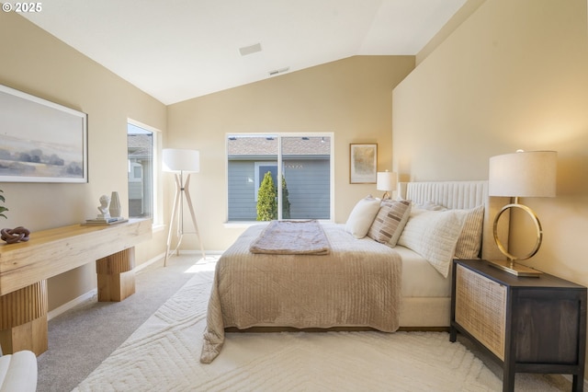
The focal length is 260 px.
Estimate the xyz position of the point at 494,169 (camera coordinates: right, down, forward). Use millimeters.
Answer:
(1292, -168, 1669)

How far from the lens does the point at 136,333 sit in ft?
6.75

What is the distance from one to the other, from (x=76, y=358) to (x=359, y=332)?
2.01 m

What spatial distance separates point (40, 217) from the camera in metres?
2.22

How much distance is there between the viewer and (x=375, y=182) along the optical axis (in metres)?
4.36

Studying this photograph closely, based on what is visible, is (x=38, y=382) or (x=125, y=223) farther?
(x=125, y=223)

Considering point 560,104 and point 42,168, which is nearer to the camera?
point 560,104

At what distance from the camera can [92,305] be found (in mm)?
2547

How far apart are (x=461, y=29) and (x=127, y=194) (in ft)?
13.9

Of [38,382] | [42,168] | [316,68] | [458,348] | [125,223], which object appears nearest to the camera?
[38,382]

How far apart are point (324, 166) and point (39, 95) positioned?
356cm

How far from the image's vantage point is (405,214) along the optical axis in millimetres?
2416

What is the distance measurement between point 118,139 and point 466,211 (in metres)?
3.81

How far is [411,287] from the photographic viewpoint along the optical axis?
1990 millimetres

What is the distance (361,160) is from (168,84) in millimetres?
3136

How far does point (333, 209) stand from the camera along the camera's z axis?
14.6ft

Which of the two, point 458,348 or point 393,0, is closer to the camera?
point 458,348

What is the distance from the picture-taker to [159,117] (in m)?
4.13

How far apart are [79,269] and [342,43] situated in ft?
13.8

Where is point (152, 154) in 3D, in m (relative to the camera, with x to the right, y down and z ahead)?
(-2.27, -0.67, 4.17)

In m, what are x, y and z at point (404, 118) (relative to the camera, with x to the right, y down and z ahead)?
(1.63, -1.15, 3.83)

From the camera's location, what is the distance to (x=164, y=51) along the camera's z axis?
2.87 meters

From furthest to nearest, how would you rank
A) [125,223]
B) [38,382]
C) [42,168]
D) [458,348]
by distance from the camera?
[125,223]
[42,168]
[458,348]
[38,382]
